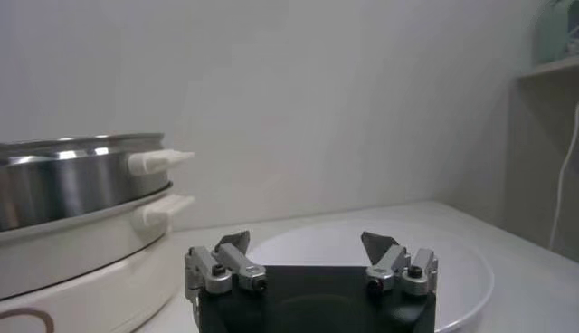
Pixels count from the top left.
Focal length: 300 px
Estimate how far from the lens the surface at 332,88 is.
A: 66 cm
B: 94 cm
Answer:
A: 66 cm
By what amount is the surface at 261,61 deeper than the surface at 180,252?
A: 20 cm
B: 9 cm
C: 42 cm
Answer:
B: 9 cm
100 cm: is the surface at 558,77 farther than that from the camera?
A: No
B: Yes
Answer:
A: No
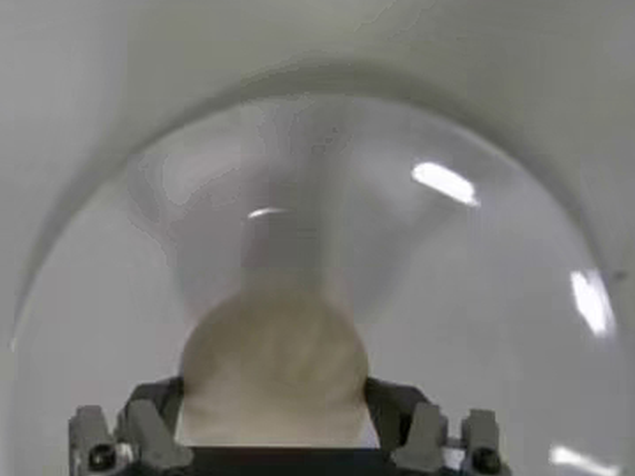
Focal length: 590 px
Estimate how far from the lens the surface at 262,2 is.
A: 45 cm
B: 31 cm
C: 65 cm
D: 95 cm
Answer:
B: 31 cm
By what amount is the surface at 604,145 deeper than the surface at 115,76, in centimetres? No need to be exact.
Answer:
5 cm.
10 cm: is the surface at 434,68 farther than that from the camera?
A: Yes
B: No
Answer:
A: Yes
